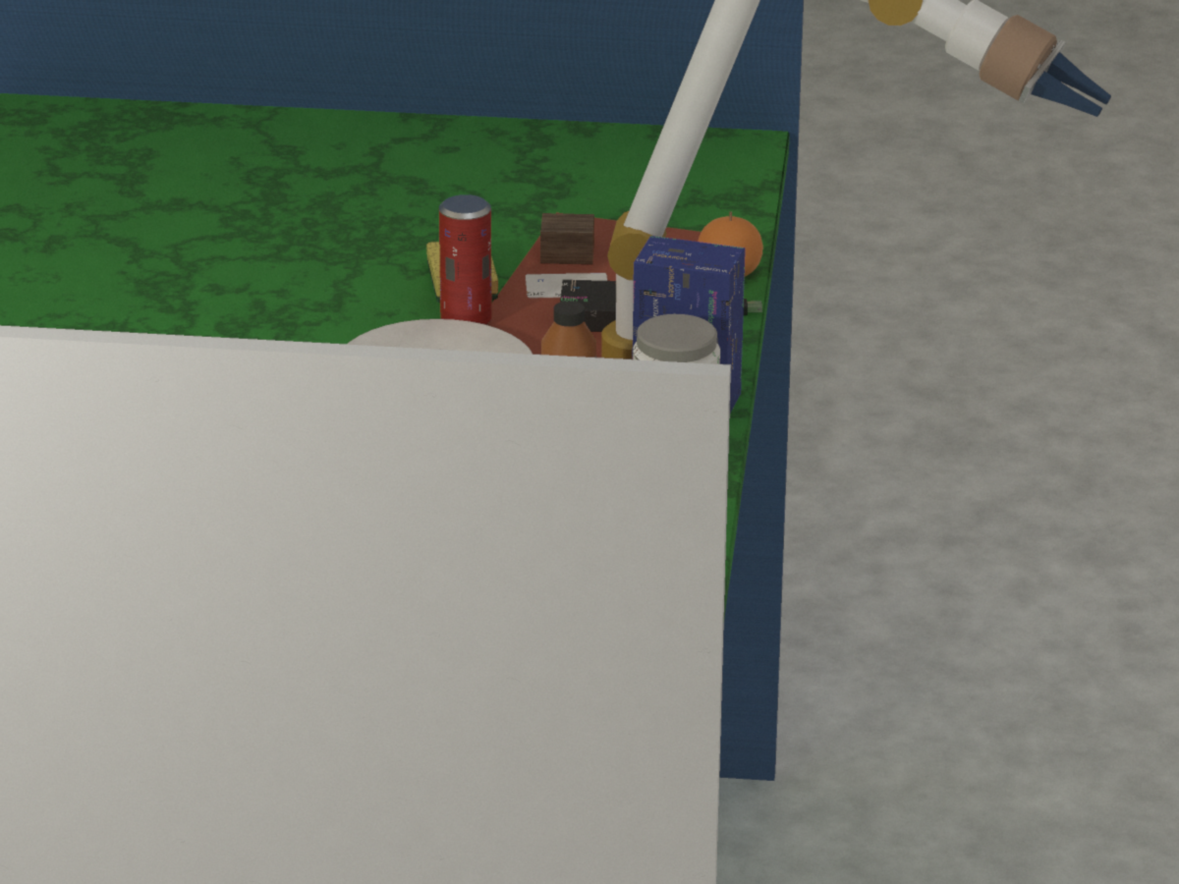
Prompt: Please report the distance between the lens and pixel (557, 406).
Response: 3.08 meters

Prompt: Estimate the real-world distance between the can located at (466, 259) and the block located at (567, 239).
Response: 0.20 meters

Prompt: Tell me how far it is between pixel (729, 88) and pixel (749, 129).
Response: 0.05 meters

